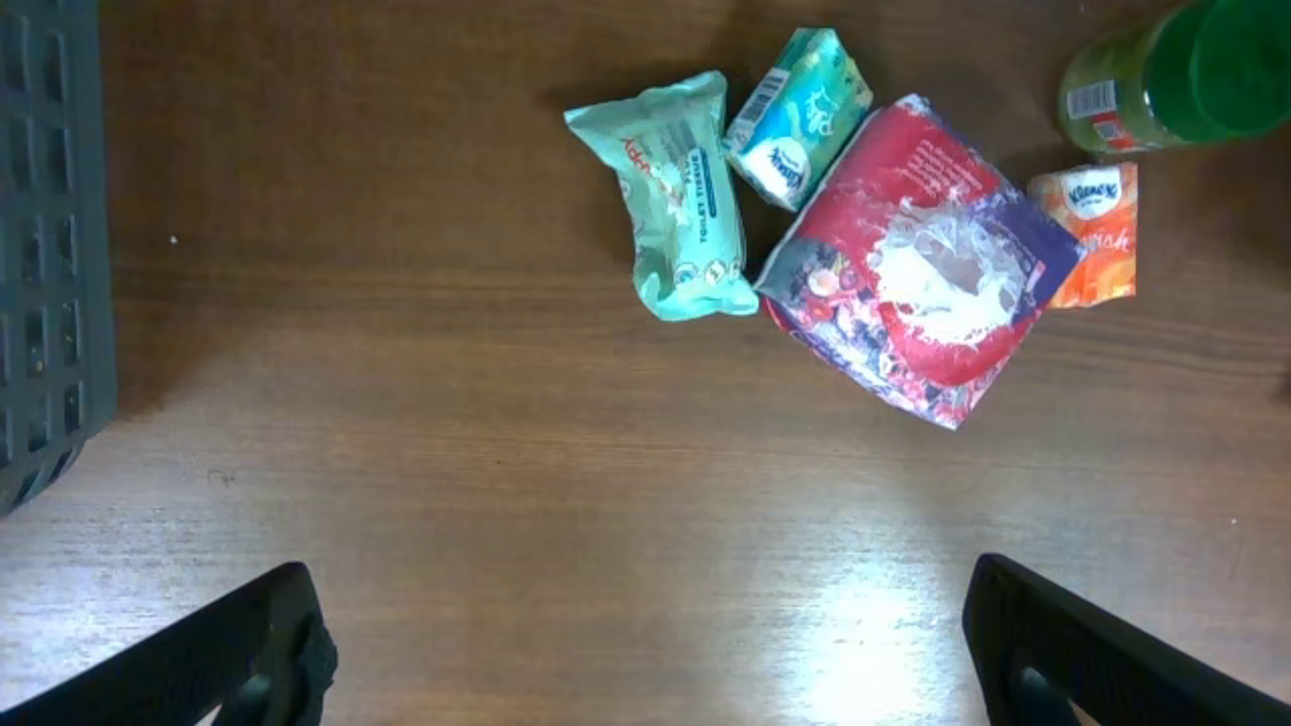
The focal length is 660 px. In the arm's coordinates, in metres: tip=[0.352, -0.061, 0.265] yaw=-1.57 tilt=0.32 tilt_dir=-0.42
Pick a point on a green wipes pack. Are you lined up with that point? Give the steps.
Green wipes pack: pixel (652, 132)
Where the gripper would land: (577, 346)
Gap right in the picture ≈ 0.035 m
Gap up in the picture ≈ 0.109 m
Picture right, in the arm's axes = (cos(yaw), sin(yaw)) = (cos(-1.57), sin(-1.57)) = (0.001, -1.000)
Picture up, in the arm's axes = (-sin(yaw), cos(yaw)) = (1.000, 0.001)
Move = gap right * picture right + gap up * picture up = 0.035 * (0.001, -1.000) + 0.109 * (1.000, 0.001) = (0.109, -0.035) m
Target = tip + move = (0.352, -0.061) + (0.109, -0.035) = (0.461, -0.096) m
Length of the move = sqrt(0.109^2 + (-0.035)^2) = 0.114 m
Lined up (within 0.02 m)? 0.114 >= 0.02, so no
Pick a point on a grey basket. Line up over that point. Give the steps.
Grey basket: pixel (55, 291)
Where the gripper would land: (577, 346)
Gap right in the picture ≈ -0.225 m
Gap up in the picture ≈ 0.034 m
Picture right, in the arm's axes = (cos(yaw), sin(yaw)) = (cos(-1.57), sin(-1.57)) = (0.001, -1.000)
Picture up, in the arm's axes = (-sin(yaw), cos(yaw)) = (1.000, 0.001)
Move = gap right * picture right + gap up * picture up = -0.225 * (0.001, -1.000) + 0.034 * (1.000, 0.001) = (0.034, 0.225) m
Target = tip + move = (0.352, -0.061) + (0.034, 0.225) = (0.386, 0.164) m
Length of the move = sqrt(0.034^2 + 0.225^2) = 0.228 m
Lined up to begin with (within 0.02 m)? 0.228 >= 0.02, so no
